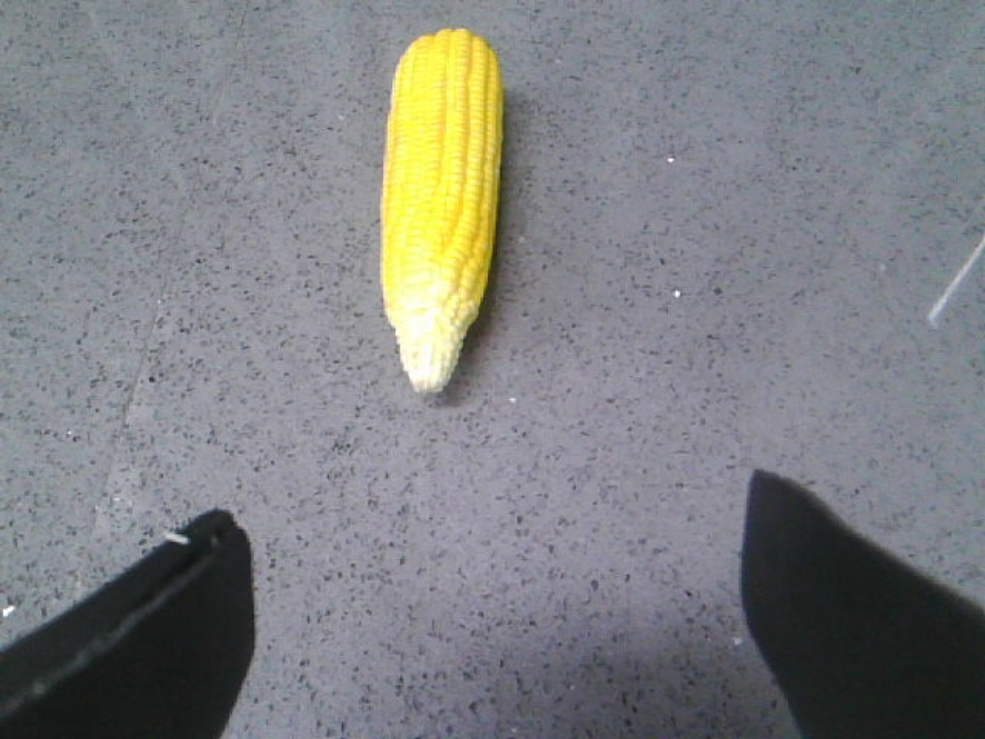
the corn seen at (447, 108) approach depth from fingertips (m) ... 0.239
the corn seen at (447, 108) lateral side relative to the gripper ... left
up/down move to align with the corn seen at (447, 108) (tool frame) (m; positive means down) ... -0.054
